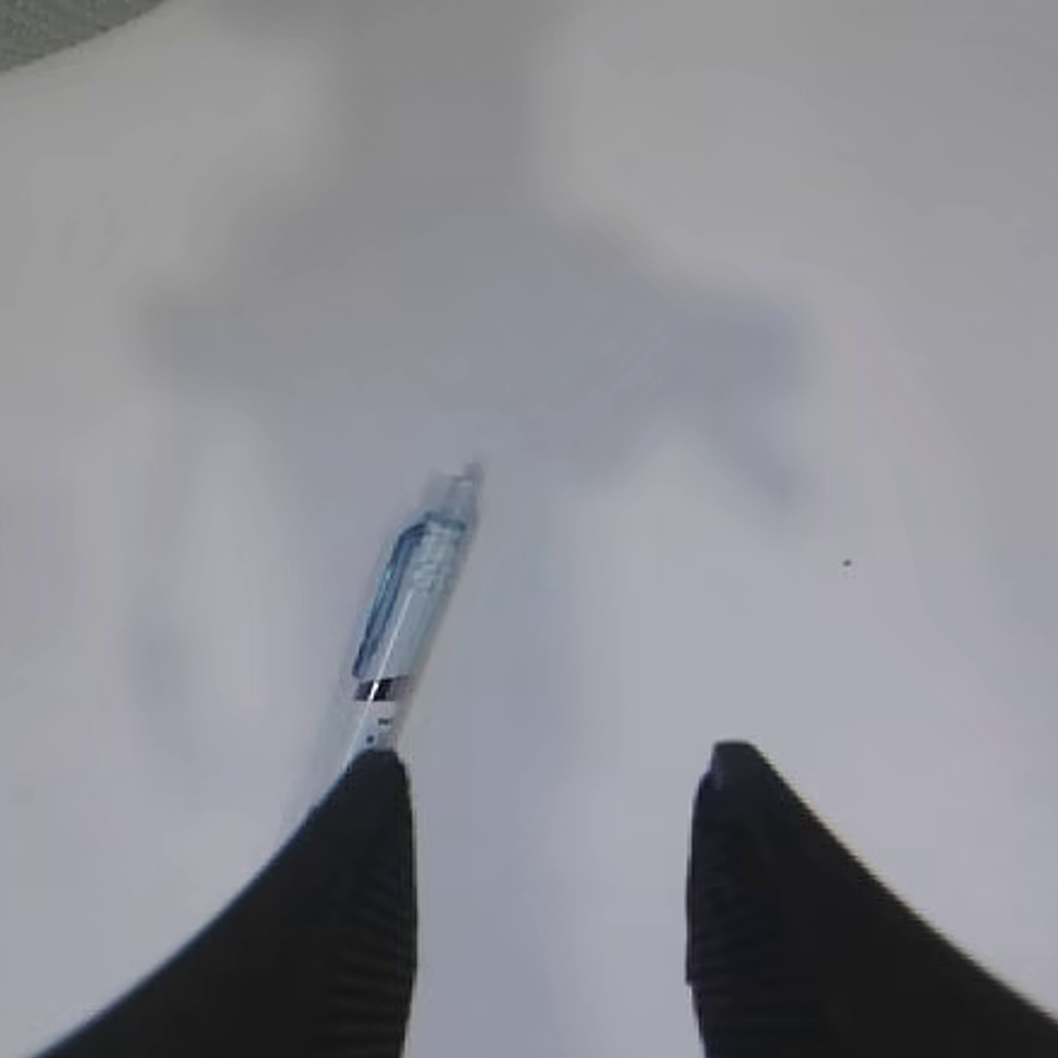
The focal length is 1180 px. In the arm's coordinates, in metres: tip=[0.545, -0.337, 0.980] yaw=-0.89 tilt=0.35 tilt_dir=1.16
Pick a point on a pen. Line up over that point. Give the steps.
Pen: pixel (422, 565)
Where the gripper would land: (650, 551)
Gap right in the image ≈ -0.058 m
Gap up in the image ≈ -0.003 m
Image right, in the arm's axes = (cos(yaw), sin(yaw)) = (cos(-0.89), sin(-0.89)) = (0.629, -0.777)
Image up, in the arm's axes = (-sin(yaw), cos(yaw)) = (0.777, 0.629)
Move = gap right × image right + gap up × image up = -0.058 × (0.629, -0.777) + (-0.003) × (0.777, 0.629) = (-0.039, 0.043) m
New position = tip + move = (0.545, -0.337) + (-0.039, 0.043) = (0.506, -0.294) m
Length of the move = √((-0.039)² + 0.043²) = 0.058 m
Lined up before moving (within 0.02 m)? 0.058 ≥ 0.02, so no
